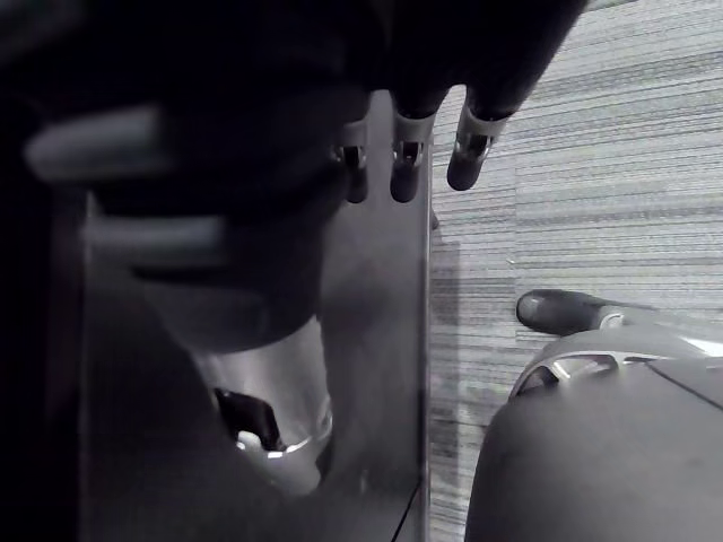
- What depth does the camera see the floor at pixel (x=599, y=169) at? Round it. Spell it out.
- Fifty-five centimetres
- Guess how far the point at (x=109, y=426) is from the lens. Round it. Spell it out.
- Thirteen centimetres
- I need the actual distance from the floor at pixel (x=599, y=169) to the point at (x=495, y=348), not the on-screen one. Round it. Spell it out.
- Thirty-three centimetres
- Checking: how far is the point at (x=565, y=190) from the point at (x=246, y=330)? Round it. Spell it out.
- Sixty-five centimetres
